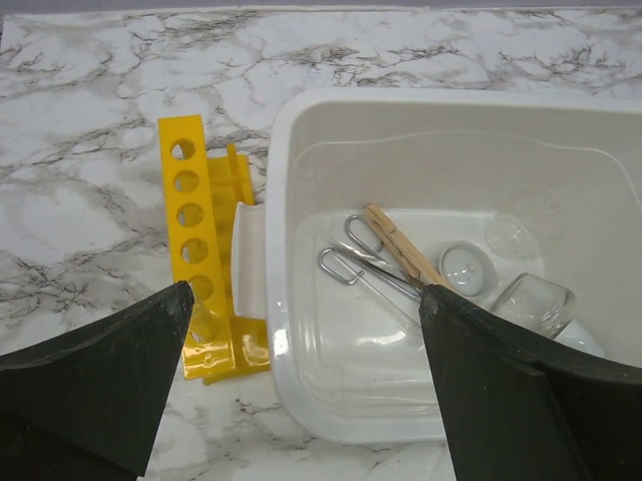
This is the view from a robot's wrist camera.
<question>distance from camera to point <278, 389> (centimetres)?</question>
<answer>21</answer>
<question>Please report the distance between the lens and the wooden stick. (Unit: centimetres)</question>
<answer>41</answer>
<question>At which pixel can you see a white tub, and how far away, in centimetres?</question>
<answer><282, 150>, 26 cm</answer>
